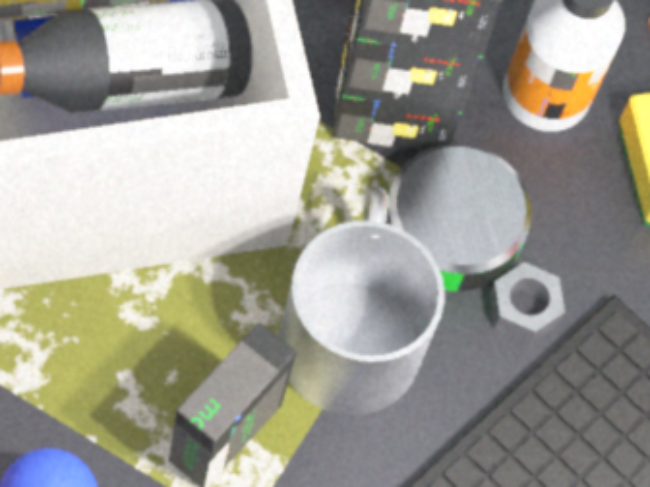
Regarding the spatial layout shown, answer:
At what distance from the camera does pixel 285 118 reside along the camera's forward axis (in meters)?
1.315

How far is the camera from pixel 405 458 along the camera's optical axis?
142.5 centimetres

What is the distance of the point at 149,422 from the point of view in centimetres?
141.6

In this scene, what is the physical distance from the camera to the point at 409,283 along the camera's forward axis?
1.426m

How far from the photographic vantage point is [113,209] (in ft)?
4.494

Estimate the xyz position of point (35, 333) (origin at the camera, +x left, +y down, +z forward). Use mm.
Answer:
(170, 53, 1430)

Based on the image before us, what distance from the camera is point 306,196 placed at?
4.877 ft

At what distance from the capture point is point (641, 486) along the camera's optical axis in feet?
4.649

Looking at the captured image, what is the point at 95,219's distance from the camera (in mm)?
1377

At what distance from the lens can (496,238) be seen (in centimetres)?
145.0
